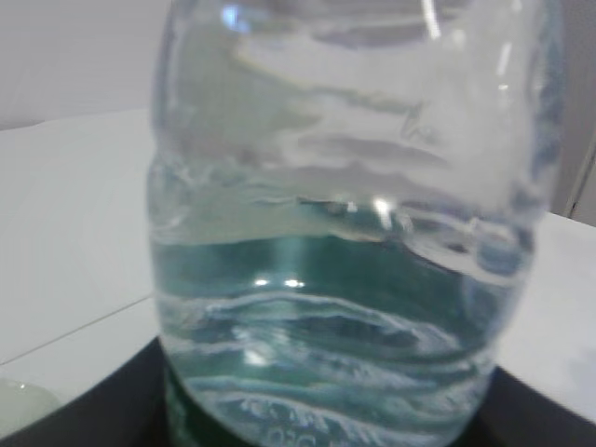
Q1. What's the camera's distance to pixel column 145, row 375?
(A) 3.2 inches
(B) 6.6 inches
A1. (A) 3.2 inches

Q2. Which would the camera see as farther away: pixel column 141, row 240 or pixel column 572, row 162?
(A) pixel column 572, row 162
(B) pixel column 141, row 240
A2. (A) pixel column 572, row 162

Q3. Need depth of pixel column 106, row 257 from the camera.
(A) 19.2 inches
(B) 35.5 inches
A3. (A) 19.2 inches

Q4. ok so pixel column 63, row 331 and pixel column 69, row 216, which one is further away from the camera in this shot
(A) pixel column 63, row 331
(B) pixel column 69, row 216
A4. (B) pixel column 69, row 216

